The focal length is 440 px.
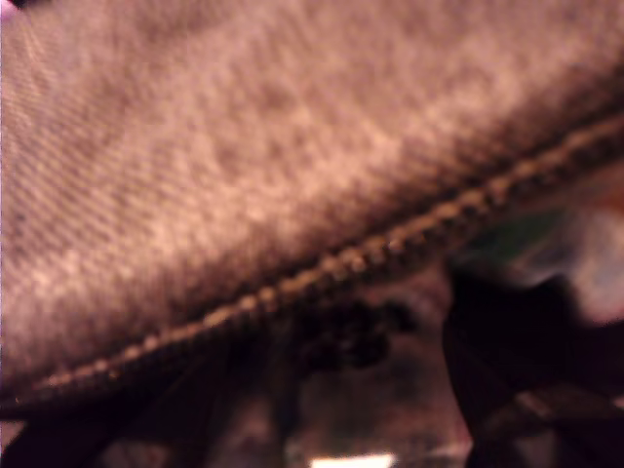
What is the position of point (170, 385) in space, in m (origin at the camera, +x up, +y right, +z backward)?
(-0.031, -0.032, -0.095)

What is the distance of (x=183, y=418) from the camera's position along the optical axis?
10.0 centimetres

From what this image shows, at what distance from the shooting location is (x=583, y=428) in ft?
0.24

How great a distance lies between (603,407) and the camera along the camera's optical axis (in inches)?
3.18

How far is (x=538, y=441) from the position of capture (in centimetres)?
8.2

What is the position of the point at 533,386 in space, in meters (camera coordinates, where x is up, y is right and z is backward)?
(-0.029, 0.043, -0.089)

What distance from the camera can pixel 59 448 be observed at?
2.52 inches

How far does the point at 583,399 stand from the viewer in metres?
0.08

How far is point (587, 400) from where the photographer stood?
3.29 inches

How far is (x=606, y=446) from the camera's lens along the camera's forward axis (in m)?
0.07

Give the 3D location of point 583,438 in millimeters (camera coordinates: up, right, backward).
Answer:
(-32, 43, -71)

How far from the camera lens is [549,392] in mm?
86
